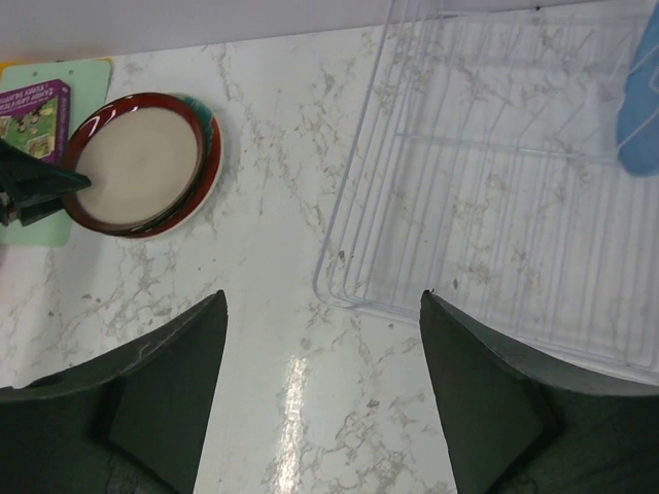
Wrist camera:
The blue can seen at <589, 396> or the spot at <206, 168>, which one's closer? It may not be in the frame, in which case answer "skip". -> skip
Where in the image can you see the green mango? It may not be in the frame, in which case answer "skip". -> skip
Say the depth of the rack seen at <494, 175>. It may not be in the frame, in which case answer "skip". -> About 44.2 cm.
